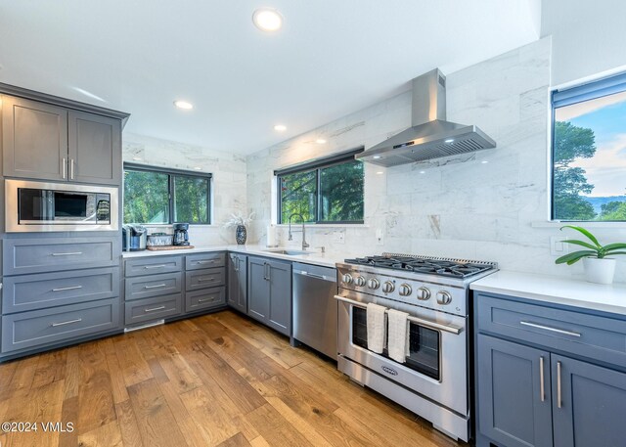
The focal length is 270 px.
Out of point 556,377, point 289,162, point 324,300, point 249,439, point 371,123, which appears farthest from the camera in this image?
point 289,162

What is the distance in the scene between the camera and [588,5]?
1615 mm

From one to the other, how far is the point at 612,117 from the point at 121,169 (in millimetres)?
4086

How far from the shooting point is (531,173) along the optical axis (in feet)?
5.80

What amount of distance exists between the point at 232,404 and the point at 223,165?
11.4ft

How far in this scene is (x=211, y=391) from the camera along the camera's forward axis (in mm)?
1927

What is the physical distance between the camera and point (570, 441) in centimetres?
117

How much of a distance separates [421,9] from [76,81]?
2.67 meters

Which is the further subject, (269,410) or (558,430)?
(269,410)

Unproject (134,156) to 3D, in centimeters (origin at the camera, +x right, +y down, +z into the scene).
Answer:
(-236, -89, 356)

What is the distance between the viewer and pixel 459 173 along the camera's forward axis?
2.09 meters

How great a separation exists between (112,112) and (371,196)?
2.80 meters

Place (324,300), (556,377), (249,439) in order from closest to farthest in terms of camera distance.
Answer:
1. (556,377)
2. (249,439)
3. (324,300)

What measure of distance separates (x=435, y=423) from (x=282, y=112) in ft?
9.42

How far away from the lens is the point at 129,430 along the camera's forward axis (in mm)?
1562

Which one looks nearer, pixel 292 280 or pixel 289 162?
pixel 292 280

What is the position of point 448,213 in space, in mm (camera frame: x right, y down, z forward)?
(1082, -78, 2146)

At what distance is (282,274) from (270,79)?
5.82 feet

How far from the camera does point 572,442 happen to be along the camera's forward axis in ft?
3.82

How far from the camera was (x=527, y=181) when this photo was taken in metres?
1.78

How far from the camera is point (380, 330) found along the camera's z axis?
1.78 meters

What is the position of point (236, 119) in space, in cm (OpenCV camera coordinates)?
(-88, -118, 307)
